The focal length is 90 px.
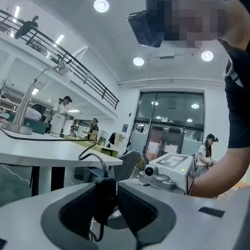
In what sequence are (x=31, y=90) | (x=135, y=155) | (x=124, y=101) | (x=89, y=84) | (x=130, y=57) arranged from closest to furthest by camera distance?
(x=31, y=90) < (x=135, y=155) < (x=89, y=84) < (x=130, y=57) < (x=124, y=101)

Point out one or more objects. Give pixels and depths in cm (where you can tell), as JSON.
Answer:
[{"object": "silver desk lamp", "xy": [21, 114], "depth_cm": 25.8}, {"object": "black inline cord switch", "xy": [105, 197]}]

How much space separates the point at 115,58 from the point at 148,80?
7.070ft

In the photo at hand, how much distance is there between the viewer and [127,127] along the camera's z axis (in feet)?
16.655

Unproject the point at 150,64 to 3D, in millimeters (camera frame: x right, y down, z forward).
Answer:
(1363, -3091, 4544)

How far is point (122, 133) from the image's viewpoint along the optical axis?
507.4 centimetres

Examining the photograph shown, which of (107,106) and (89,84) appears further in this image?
(107,106)

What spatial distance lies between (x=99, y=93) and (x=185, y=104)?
4312mm

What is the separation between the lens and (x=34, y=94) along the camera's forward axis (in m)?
3.194

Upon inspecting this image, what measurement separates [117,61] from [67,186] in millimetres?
5961

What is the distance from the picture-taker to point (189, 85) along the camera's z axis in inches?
171.39

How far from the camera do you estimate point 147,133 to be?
4.749 metres

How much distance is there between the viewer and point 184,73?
4352 mm

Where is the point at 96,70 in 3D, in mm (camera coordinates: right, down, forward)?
(-1295, -2725, 4229)

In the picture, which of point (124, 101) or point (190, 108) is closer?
point (190, 108)

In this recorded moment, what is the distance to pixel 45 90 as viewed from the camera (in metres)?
3.230

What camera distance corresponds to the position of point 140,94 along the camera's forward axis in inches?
226.34

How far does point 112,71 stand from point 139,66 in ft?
5.059
